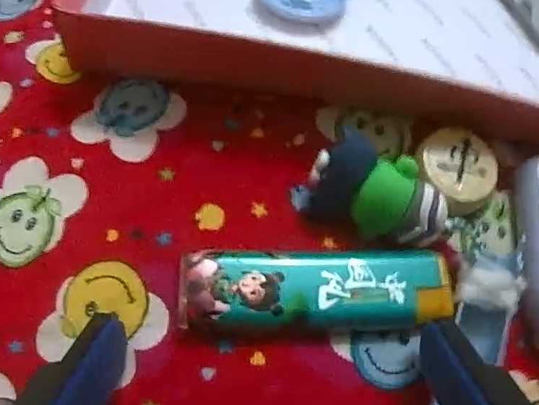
(1) If this photo were flipped upside down, would the teal cartoon lighter appear above the wooden chess disc?
Solution: yes
(2) For someone facing the lens head-on, which arm, right or left, would have to reach across their body to touch the wooden chess disc?
Solution: right
(3) If the photo were rotated a quarter turn counterclockwise, would the wooden chess disc end up nearer the top or bottom?
Solution: top
